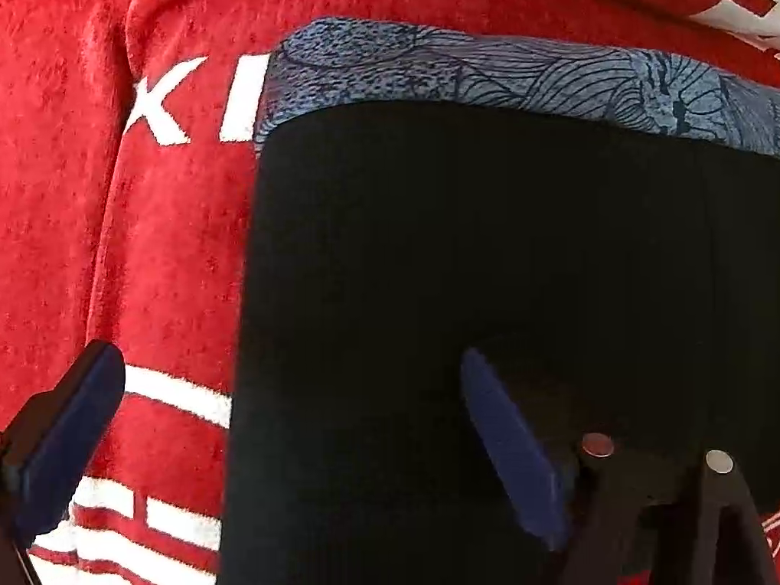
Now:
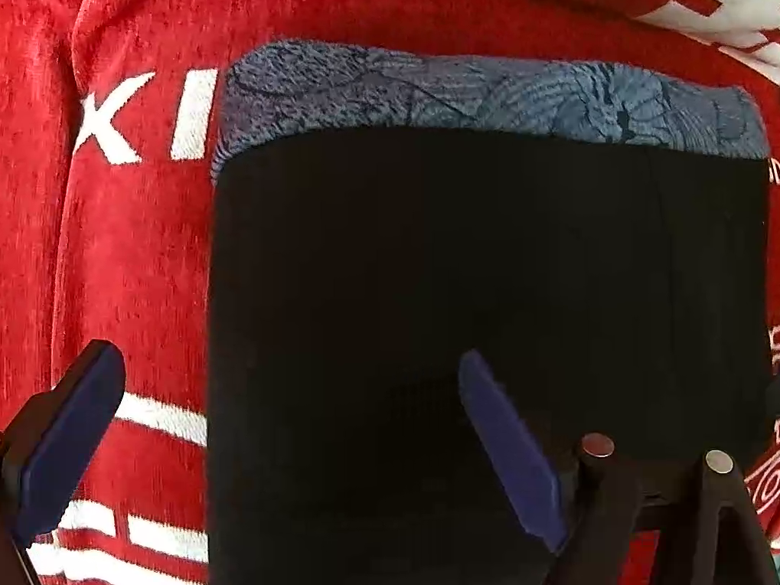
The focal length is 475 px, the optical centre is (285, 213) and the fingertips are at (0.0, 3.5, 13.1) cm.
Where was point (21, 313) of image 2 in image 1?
[59, 288]
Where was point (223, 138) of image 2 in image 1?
[269, 110]
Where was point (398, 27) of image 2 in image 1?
[451, 17]
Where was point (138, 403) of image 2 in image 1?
[169, 383]
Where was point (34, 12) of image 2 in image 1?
out of view
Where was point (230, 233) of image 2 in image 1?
[267, 206]
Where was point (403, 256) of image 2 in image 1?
[442, 230]
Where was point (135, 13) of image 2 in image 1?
out of view
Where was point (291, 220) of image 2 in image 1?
[331, 191]
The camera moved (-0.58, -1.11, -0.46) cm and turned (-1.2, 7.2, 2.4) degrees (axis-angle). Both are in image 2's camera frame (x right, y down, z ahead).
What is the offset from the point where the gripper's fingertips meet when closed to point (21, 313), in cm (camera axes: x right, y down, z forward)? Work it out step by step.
In image 1: (59, 288)
Lens distortion: too large to triangulate
Estimated depth ≈ 19.2 cm
Right of the camera ≈ -12.2 cm
Down from the camera ≈ 4.6 cm
From the fingertips = (right, down, depth) - fingertips = (-12.2, 4.6, 19.2) - (0.0, 3.5, 13.1) = (-12.2, 1.1, 6.1) cm
Between the fingers? no
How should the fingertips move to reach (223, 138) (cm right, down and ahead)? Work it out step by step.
In image 1: (269, 110)
Lens distortion: small
With the camera's turn undone = (269, 110) rotated by (1.2, -7.2, -2.4) degrees = (204, 100)
Disparity in y = 100 - 138 = -38 px
Pixels from centre = 100 - 213 = -113 px
Depth = (focal length × move down - pixels from centre × move ahead) / disparity = (475 × (-1.11) - (-113) × (-0.46)) / (-38) = (-527.25 - 51.98) / (-38) = -579.23 / (-38) = 15.2 cm
Right of the camera = (x - centre x) × depth / focal length = (223 - 285) × 15.2 / 475 = -2.0 cm
Down from the camera = (y - centre y) × depth / focal length = (138 - 213) × 15.2 / 475 = -2.4 cm
From the fingertips = (right, down, depth) - fingertips = (-2.0, -2.4, 15.2) - (0.0, 3.5, 13.1) = (-2.0, -5.9, 2.1) cm
Between the fingers? no
